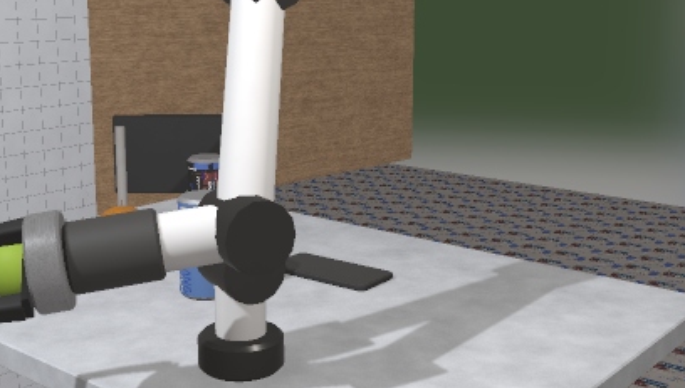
1. How far from the camera would you say the phone @ (x=336, y=271) is? Reply in plain English.
Along the camera's viewing axis, the phone @ (x=336, y=271) is 47.3 inches out.
2. Distance between the spot at (x=9, y=279) and the phone @ (x=336, y=271) please
Reply in plain English.
The spot at (x=9, y=279) and the phone @ (x=336, y=271) are 15.7 inches apart.
3. From where this photo was taken, how far away is the spot at (x=9, y=279)? Reply in plain English.
The depth of the spot at (x=9, y=279) is 42.1 inches.
